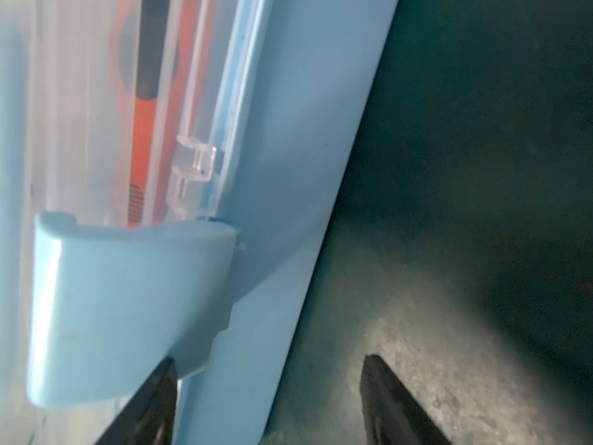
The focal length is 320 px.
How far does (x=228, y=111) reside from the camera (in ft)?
0.295

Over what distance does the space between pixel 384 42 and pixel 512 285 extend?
0.308 feet

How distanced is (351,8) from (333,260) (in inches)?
3.82

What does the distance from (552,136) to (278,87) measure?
0.264ft

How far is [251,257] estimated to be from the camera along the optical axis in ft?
0.407

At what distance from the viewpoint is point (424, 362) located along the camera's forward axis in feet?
0.426

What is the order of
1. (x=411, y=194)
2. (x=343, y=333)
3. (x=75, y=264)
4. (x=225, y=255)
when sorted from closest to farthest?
(x=75, y=264), (x=225, y=255), (x=411, y=194), (x=343, y=333)

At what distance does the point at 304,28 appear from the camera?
3.81 inches

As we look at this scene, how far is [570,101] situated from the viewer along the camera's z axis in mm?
99

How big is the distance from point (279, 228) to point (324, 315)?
5.4 cm

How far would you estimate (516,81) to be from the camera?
10.7cm

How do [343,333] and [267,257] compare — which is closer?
[267,257]

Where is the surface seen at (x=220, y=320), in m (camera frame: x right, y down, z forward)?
(-0.024, 0.029, 0.102)

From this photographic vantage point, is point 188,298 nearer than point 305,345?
Yes

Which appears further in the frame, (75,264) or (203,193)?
(203,193)

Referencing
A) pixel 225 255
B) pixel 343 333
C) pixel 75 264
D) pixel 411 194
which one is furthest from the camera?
pixel 343 333

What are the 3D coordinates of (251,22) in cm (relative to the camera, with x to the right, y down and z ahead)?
(-1.2, -5.1, 8.3)

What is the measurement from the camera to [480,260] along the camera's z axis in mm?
116

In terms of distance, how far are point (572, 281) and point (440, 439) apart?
0.202ft

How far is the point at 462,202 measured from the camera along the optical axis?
119 mm

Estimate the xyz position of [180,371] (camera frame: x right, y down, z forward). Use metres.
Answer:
(-0.035, 0.041, 0.096)

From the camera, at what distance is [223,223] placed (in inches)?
4.00

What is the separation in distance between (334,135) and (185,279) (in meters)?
0.079
